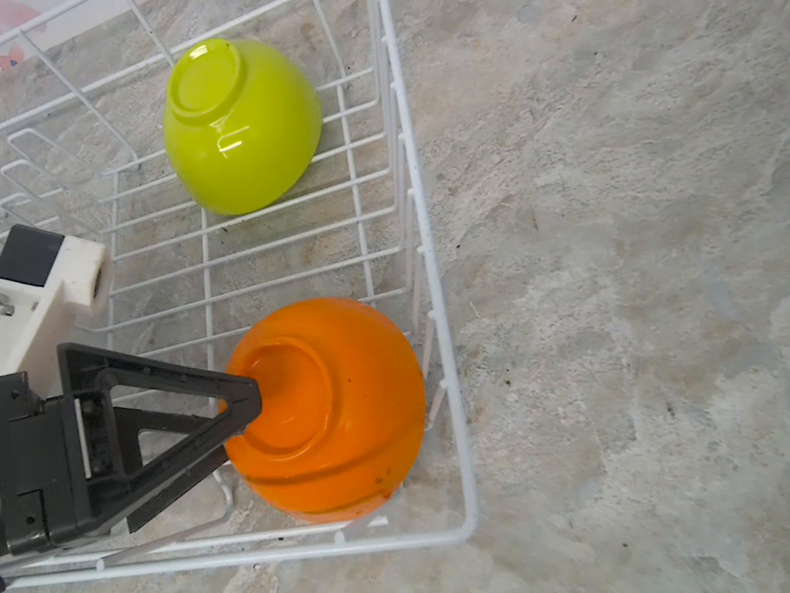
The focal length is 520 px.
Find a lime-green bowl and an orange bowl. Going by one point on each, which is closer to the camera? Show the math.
Lime-green bowl: pixel (243, 115), depth ~ 31.3 cm
Orange bowl: pixel (326, 453), depth ~ 22.5 cm
Compare the depths: 22.5 < 31.3
Closer to the camera: orange bowl
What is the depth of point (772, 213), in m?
0.267
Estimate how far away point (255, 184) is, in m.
0.335
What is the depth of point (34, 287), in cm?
24.4
